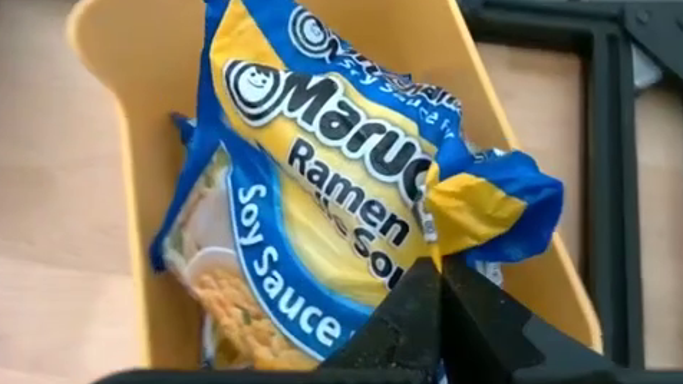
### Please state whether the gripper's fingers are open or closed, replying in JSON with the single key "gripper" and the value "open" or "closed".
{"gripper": "closed"}

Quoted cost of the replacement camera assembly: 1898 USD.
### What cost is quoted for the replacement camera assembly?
1898 USD

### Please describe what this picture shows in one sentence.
The picture shows a crumpled blue and yellow packet of soy sauce flavoured ramen in a yellow container, with black gripper fingers at the bottom edge.

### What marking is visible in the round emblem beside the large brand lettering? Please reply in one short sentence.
The emblem shows a simple smiling face surrounded by concentric rings.

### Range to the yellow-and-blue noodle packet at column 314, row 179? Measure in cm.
Maybe 12.3 centimetres.

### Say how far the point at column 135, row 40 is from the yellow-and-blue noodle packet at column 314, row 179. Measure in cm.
The distance is about 12.3 centimetres.

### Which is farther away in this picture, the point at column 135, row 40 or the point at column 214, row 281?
That's the point at column 135, row 40.

